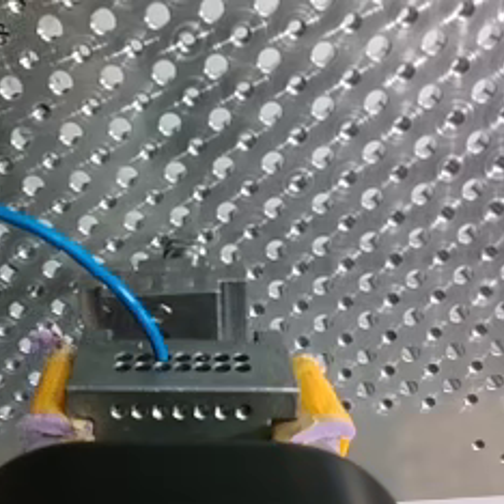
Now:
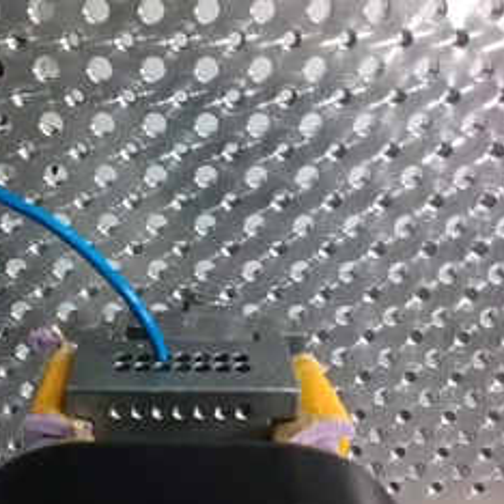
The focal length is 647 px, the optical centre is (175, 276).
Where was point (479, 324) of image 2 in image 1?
[458, 240]
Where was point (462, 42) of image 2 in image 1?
out of view
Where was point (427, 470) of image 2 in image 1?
[419, 386]
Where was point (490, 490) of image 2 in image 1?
[482, 400]
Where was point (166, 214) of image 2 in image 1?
[135, 165]
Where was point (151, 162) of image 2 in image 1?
[113, 115]
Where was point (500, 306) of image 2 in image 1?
[476, 222]
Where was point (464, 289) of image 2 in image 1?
[438, 209]
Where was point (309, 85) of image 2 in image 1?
[259, 19]
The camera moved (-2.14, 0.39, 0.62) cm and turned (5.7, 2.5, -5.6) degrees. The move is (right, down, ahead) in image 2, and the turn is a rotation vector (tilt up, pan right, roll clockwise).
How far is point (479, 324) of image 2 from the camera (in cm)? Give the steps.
Match in image 1: (458, 240)
Lens distortion: small
With the camera's turn undone = (458, 240) rotated by (-5.7, -2.5, 5.6) degrees = (424, 330)
Disparity in x = 424 − 479 = -55 px
Pixels from centre = 424 − 175 = 249 px
Depth = (focal length × move right − pixels from centre × move ahead) / disparity = (647 × (-2.14) − 249 × 0.62) / (-55) = (-1384.58 − 154.38) / (-55) = -1538.96 / (-55) = 28.0 cm
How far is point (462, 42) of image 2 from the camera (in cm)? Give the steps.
Match in image 1: out of view, so can't triangulate
Depth by eye ≈ 23.4 cm
